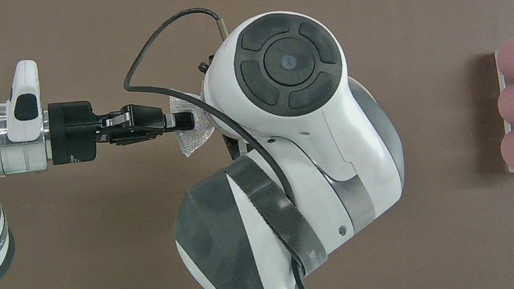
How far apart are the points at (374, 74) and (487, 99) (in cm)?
21.1
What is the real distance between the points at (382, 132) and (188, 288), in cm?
59.5
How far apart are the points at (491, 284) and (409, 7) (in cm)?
52.1
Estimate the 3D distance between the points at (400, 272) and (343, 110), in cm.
64.4
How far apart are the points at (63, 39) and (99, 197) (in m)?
0.30
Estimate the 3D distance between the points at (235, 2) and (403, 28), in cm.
32.2
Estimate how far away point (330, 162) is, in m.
0.31
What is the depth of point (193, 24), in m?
0.88
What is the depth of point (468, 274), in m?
0.82
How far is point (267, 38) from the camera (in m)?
0.29
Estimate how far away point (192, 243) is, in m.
0.32
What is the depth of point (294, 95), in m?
0.28
